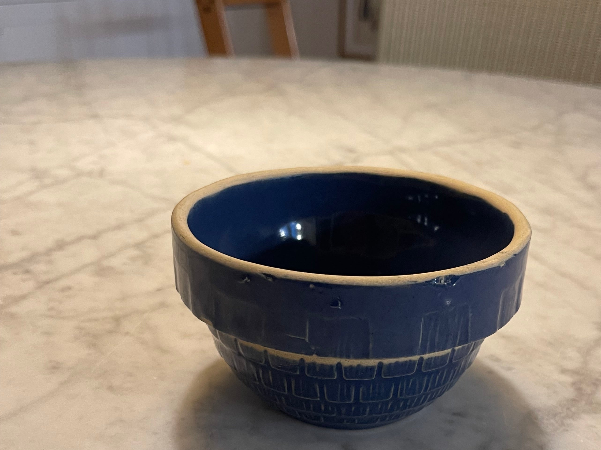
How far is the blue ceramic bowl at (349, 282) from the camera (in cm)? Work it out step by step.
Edges: (175, 284), (523, 284)
Physical span ≈ 13.6 cm
Span in pixels = 523 − 175 = 348 px
Focal length ≈ 770 px
Depth = focal length × physical span / span in pixels = 770 × 13.6 / 348 = 30.1 cm
